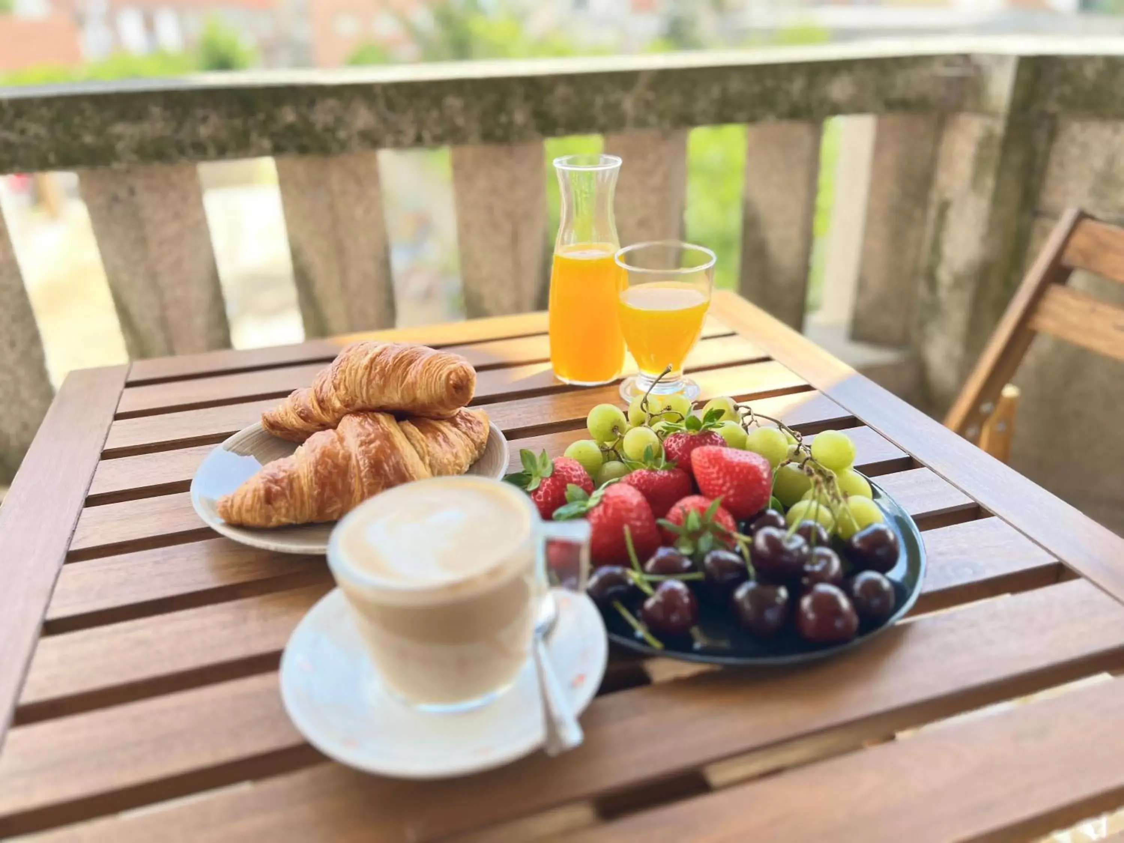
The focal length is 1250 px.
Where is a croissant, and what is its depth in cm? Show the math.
Pixel: (355, 467)
Edge pixels: (218, 511), (486, 424)
Apparent span = sqrt((486 - 218)^2 + (511 - 424)^2) = 282 px
True span: about 17.1 cm
Depth = focal length * true span / apparent span = 1250 * 17.1 / 282 = 75.8 cm
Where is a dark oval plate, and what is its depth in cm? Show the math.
Pixel: (788, 640)
Edge pixels: (613, 642), (923, 563)
Apparent span = sqrt((923 - 613)^2 + (642 - 563)^2) = 320 px
True span: about 16.6 cm
Depth = focal length * true span / apparent span = 1250 * 16.6 / 320 = 64.8 cm
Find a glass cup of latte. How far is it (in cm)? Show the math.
Pixel: (450, 585)
Edge pixels: (391, 692), (508, 483)
Apparent span = sqrt((508 - 391)^2 + (692 - 483)^2) = 240 px
True span: about 11.3 cm
Depth = focal length * true span / apparent span = 1250 * 11.3 / 240 = 58.9 cm
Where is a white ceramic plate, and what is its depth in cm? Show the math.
Pixel: (411, 733)
Edge pixels: (286, 706), (596, 690)
Apparent span = sqrt((596 - 286)^2 + (706 - 690)^2) = 310 px
True span: about 14.8 cm
Depth = focal length * true span / apparent span = 1250 * 14.8 / 310 = 59.7 cm
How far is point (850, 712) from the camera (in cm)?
61.7
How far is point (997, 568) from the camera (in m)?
0.721
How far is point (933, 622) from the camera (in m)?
0.677
